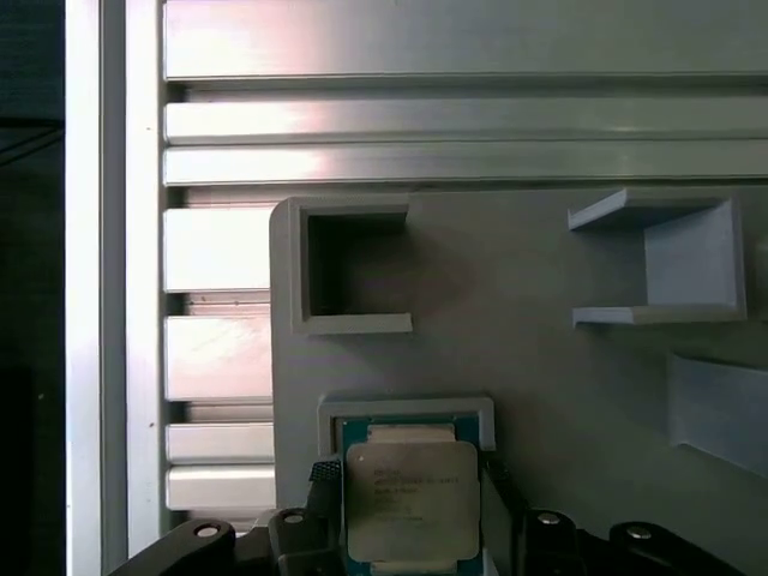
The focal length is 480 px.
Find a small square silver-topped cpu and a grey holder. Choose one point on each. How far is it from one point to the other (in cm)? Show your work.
Small square silver-topped cpu: pixel (412, 501), depth ≈ 15.2 cm
Grey holder: pixel (691, 233), depth ≈ 14.5 cm
Gap in the image plane ≈ 12.1 cm
Depth gap = 15.2 − 14.5 = 0.7 cm
Straight-line distance = √(gap in the image plane² + depth gap²) = √(12.1² + 0.7²) = 12.1 cm
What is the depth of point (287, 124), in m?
0.179
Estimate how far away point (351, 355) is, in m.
0.169
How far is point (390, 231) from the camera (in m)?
0.163
